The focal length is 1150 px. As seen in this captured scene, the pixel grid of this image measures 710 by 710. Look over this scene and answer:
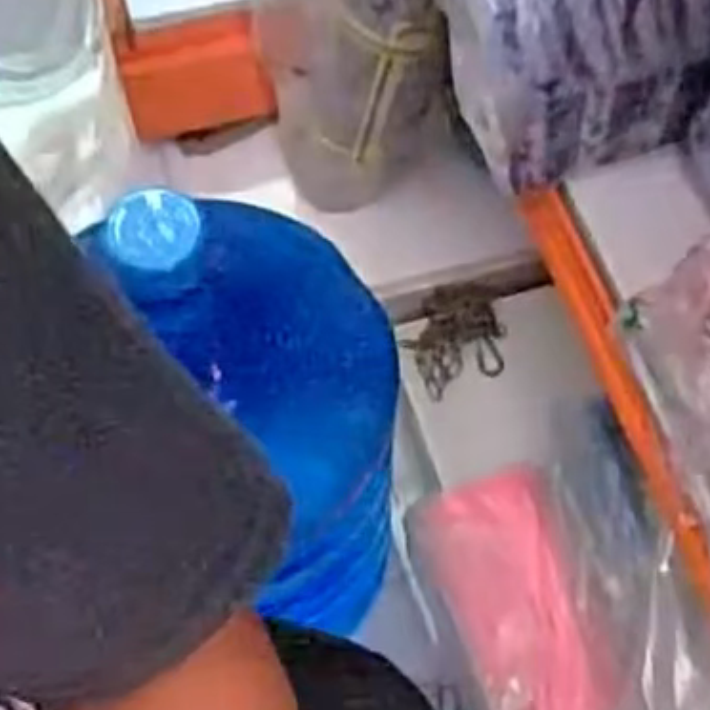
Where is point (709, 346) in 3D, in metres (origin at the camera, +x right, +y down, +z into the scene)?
(0.176, -0.004, 0.569)

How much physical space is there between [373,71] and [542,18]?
29.4 cm

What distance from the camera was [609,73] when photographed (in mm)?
703

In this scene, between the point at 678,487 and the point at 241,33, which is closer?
the point at 678,487

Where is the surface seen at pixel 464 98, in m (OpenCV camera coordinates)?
(0.070, -0.158, 0.750)

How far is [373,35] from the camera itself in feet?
2.90

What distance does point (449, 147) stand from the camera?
1053 millimetres

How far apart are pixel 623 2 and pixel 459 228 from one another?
41.1 centimetres

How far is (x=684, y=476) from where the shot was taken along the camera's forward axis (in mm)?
658

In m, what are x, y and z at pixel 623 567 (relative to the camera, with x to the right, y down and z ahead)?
(0.199, 0.157, 0.830)

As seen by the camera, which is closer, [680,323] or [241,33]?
[680,323]

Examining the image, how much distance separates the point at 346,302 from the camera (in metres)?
0.77

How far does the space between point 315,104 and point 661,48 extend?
314 millimetres

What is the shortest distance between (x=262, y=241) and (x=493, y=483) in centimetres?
27.9

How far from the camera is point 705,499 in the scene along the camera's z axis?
0.64 m

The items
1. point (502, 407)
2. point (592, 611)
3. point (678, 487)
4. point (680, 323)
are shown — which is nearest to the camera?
point (680, 323)

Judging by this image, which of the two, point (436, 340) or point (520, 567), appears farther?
point (436, 340)

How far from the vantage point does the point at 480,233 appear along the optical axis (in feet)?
3.47

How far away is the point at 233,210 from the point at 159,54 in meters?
0.29

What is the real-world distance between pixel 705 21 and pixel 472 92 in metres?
0.14

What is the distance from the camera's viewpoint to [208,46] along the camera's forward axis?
100.8cm

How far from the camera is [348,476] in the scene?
2.413 ft

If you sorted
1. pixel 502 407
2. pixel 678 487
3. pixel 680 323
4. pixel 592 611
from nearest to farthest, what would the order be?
pixel 680 323 < pixel 678 487 < pixel 592 611 < pixel 502 407
